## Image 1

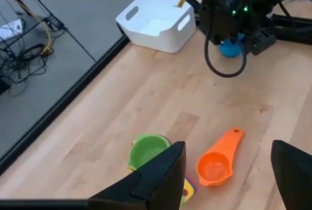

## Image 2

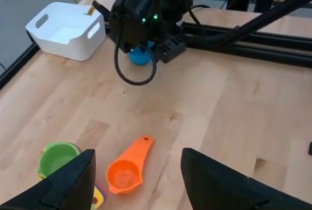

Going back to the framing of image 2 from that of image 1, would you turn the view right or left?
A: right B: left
A: right
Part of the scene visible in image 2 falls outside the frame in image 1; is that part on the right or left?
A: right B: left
A: right
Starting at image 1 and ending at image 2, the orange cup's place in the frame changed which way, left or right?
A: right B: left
B: left
